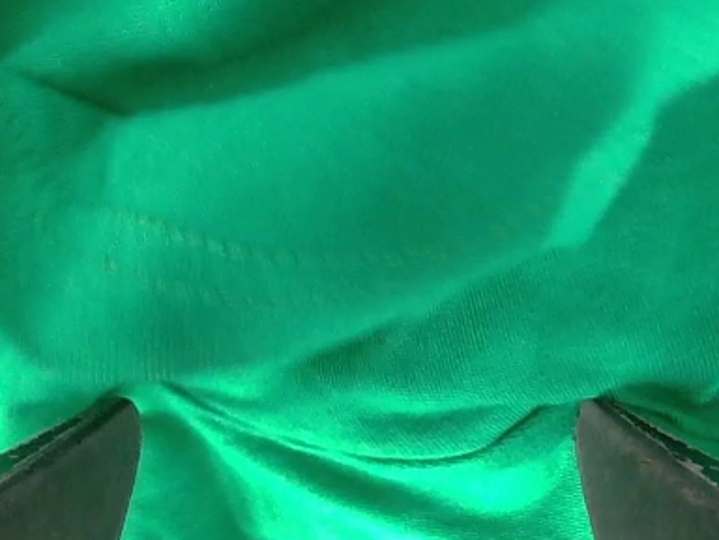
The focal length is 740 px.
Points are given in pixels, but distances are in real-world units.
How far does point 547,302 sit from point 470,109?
0.037 m

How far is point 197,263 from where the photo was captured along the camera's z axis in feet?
0.461

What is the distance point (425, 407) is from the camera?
0.141 m

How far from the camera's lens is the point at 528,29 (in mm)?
115

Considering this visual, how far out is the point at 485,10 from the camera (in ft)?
0.384

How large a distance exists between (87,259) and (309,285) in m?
0.044

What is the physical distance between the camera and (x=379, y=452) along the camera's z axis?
0.472 feet

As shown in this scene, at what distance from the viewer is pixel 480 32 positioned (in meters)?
0.118

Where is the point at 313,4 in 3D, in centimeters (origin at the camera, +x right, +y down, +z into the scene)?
(-0.7, -4.3, 12.3)

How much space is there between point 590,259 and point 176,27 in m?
0.082

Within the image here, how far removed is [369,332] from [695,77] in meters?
0.071

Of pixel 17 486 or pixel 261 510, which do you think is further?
pixel 261 510

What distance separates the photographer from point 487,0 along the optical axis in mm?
117

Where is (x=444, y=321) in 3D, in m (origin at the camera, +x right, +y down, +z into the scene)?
(0.016, 0.010, 0.137)

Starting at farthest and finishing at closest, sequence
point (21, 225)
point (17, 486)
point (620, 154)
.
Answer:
point (21, 225) → point (620, 154) → point (17, 486)

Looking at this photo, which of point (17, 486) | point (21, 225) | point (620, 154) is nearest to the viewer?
point (17, 486)

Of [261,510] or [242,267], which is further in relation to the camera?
[261,510]

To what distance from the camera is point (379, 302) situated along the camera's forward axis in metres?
0.136

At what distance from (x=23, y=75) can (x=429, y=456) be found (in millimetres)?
104

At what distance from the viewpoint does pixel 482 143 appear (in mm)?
123

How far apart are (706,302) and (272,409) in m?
0.083

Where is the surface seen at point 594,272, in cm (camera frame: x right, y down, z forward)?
(4.2, 0.1, 13.0)

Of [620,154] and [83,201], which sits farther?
[83,201]
